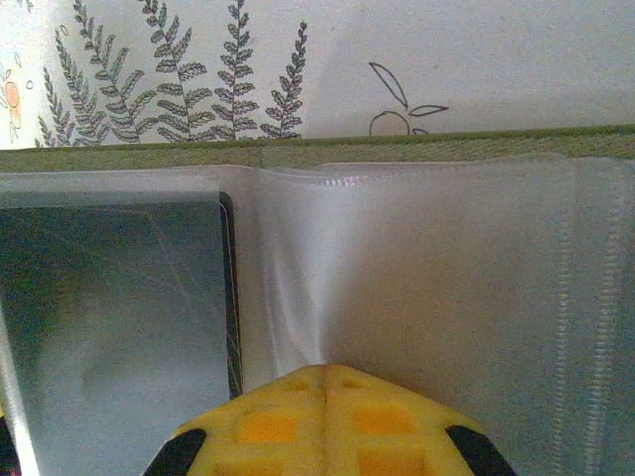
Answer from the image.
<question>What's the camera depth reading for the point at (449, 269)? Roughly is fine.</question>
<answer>approx. 70 mm</answer>
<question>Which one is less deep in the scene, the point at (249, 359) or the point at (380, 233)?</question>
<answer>the point at (380, 233)</answer>
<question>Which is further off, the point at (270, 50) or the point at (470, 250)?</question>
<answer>the point at (270, 50)</answer>
